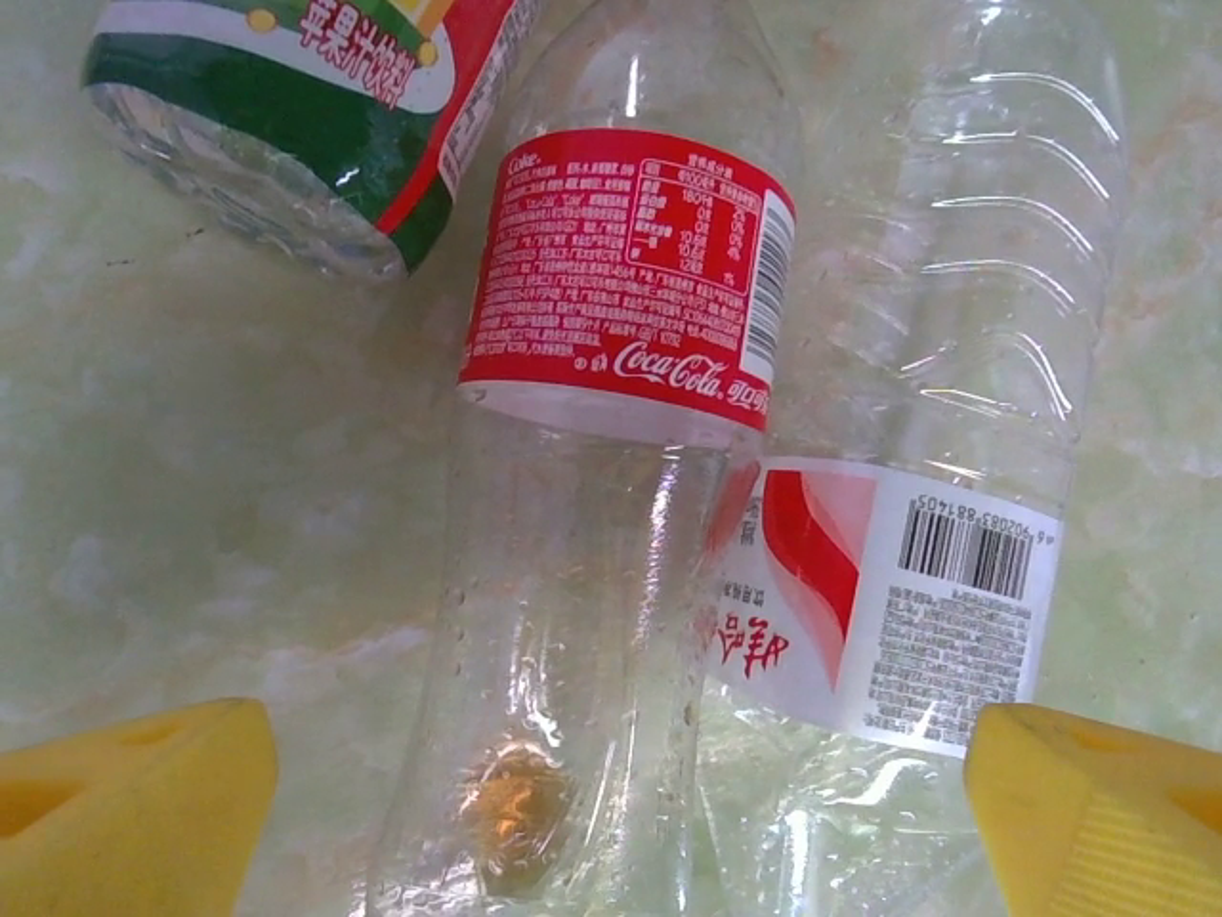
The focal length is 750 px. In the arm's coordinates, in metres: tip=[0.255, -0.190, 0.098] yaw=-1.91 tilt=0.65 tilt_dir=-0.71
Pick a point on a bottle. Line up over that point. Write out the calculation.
Bottle: pixel (617, 377)
Where the gripper would land: (529, 619)
Gap right in the picture ≈ 0.005 m
Gap up in the picture ≈ 0.045 m
Picture right, in the arm's axes = (cos(yaw), sin(yaw)) = (cos(-1.91), sin(-1.91)) = (-0.333, -0.943)
Picture up, in the arm's axes = (-sin(yaw), cos(yaw)) = (0.943, -0.333)
Move = gap right × picture right + gap up × picture up = 0.005 × (-0.333, -0.943) + 0.045 × (0.943, -0.333) = (0.041, -0.020) m
New position = tip + move = (0.255, -0.190) + (0.041, -0.020) = (0.296, -0.210) m
Length of the move = √(0.041² + (-0.020)²) = 0.046 m
Already lined up (within 0.02 m)? 0.046 ≥ 0.02, so no
